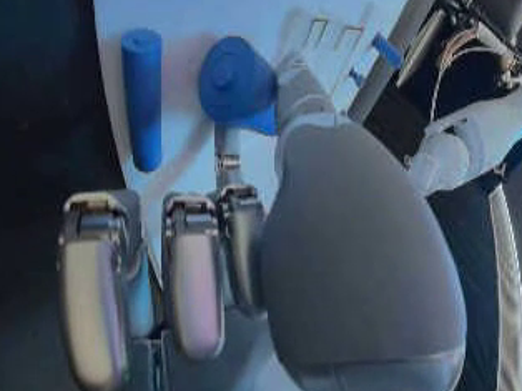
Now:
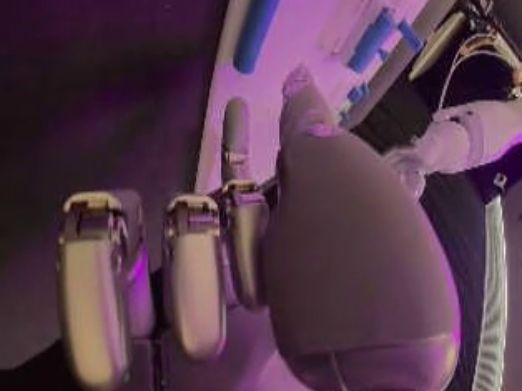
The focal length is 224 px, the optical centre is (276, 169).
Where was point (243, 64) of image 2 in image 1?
[137, 166]
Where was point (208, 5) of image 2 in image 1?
[77, 105]
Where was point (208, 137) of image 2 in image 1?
[144, 231]
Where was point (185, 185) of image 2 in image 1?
hidden
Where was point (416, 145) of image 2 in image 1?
[410, 167]
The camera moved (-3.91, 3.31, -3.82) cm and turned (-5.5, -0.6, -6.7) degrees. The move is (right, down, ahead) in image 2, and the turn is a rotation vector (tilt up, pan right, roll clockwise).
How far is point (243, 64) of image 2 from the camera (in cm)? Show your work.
Match in image 1: (137, 166)
Lens distortion: too large to triangulate
Estimated depth: about 12.5 cm
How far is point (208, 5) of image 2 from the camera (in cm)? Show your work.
Match in image 1: (77, 105)
Lens distortion: too large to triangulate
Estimated depth: about 10.3 cm
